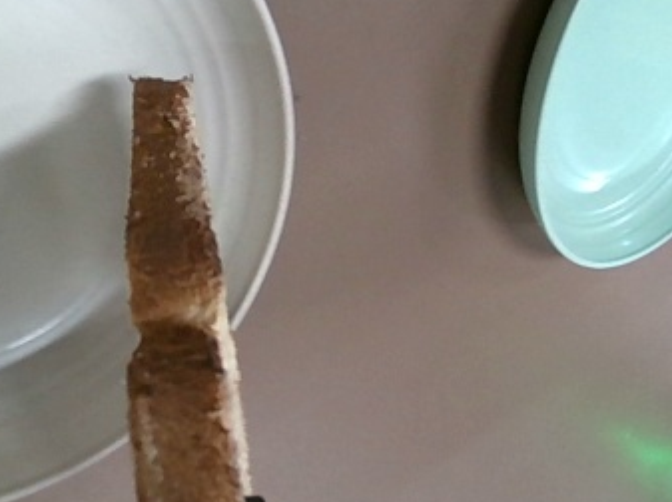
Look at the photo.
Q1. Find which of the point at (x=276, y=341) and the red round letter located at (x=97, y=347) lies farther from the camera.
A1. There isn't a red round letter in this view.

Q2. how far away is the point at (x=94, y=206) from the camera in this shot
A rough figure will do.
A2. 23cm

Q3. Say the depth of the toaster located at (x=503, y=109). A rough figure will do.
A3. I can't see the toaster here.

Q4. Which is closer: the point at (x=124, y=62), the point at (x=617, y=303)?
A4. the point at (x=124, y=62)

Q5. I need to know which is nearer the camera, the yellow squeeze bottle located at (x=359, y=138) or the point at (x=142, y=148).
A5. I can't tell, because I don't see any yellow squeeze bottle.

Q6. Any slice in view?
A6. yes

